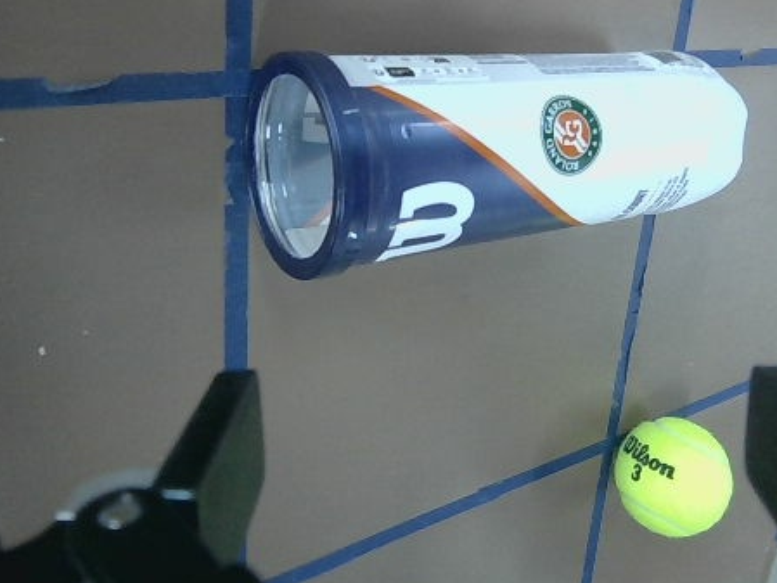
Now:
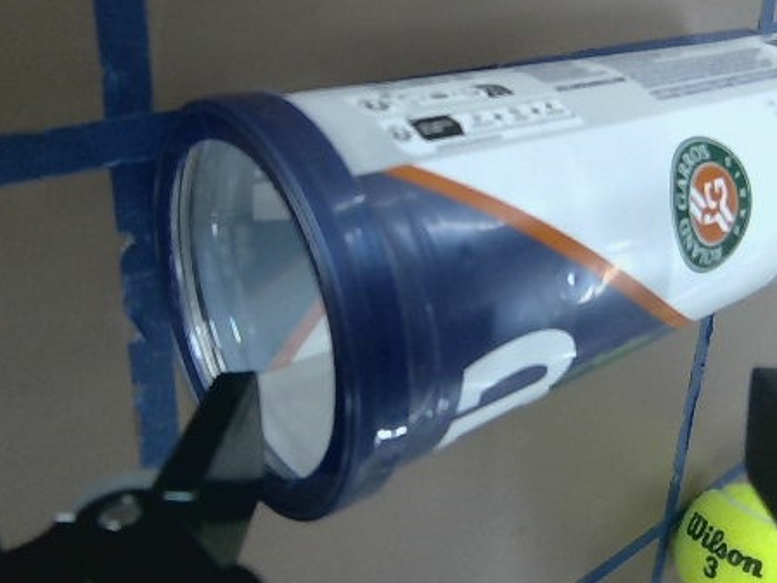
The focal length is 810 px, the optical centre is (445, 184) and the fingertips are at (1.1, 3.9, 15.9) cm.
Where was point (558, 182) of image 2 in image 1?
[466, 105]
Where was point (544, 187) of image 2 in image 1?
[457, 107]
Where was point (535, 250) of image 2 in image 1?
[447, 136]
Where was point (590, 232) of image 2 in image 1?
[483, 134]
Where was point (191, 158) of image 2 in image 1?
[271, 87]
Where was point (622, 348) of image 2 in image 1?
[518, 220]
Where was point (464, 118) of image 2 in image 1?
[416, 69]
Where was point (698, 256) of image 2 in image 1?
[560, 163]
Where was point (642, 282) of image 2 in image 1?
[518, 169]
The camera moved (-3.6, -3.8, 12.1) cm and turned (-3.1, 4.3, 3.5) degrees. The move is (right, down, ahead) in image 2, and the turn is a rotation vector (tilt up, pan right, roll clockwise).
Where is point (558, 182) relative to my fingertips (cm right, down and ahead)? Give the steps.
Match in image 1: (466, 105)
Lens distortion: small
Corrected for the turn = (466, 105) rotated by (3.1, -4.3, -3.5) degrees = (399, 61)
Parallax in x = 399 - 558 = -159 px
Pixels from centre = 399 - 445 = -46 px
Depth = (focal length * move right - pixels from centre * move ahead) / parallax = (810 * (-3.6) - (-46) * 12.1) / (-159) = (-2916 - (-556.6)) / (-159) = -2359.4 / (-159) = 14.8 cm
Right of the camera = (x - centre x) * depth / focal length = (558 - 445) * 14.8 / 810 = 2.1 cm
Down from the camera = (y - centre y) * depth / focal length = (182 - 184) * 14.8 / 810 = 0.0 cm
From the fingertips = (right, down, depth) - fingertips = (2.1, 0.0, 14.8) - (1.1, 3.9, 15.9) = (1.0, -3.9, -1.1) cm
Between the fingers? no
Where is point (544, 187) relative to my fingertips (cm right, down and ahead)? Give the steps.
Match in image 1: (457, 107)
Lens distortion: small
Corrected for the turn = (457, 107) rotated by (3.1, -4.3, -3.5) degrees = (390, 64)
Parallax in x = 390 - 544 = -154 px
Pixels from centre = 390 - 445 = -55 px
Depth = (focal length * move right - pixels from centre * move ahead) / parallax = (810 * (-3.6) - (-55) * 12.1) / (-154) = (-2916 - (-665.5)) / (-154) = -2250.5 / (-154) = 14.6 cm
Right of the camera = (x - centre x) * depth / focal length = (544 - 445) * 14.6 / 810 = 1.8 cm
Down from the camera = (y - centre y) * depth / focal length = (187 - 184) * 14.6 / 810 = 0.1 cm
From the fingertips = (right, down, depth) - fingertips = (1.8, 0.1, 14.6) - (1.1, 3.9, 15.9) = (0.7, -3.8, -1.3) cm
Between the fingers? no
